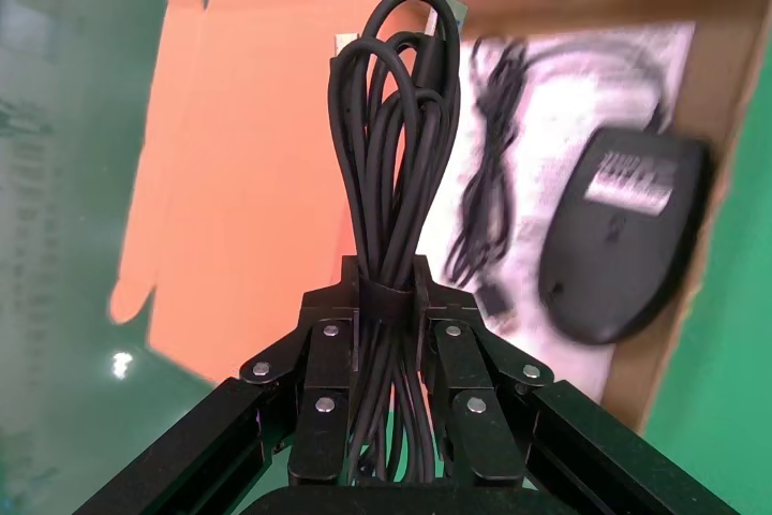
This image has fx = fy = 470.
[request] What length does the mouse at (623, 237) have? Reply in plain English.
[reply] 0.102 meters end to end.
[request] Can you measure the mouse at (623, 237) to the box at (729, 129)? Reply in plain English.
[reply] Around 0.061 meters.
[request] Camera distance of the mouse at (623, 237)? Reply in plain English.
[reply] 0.214 meters, roughly.
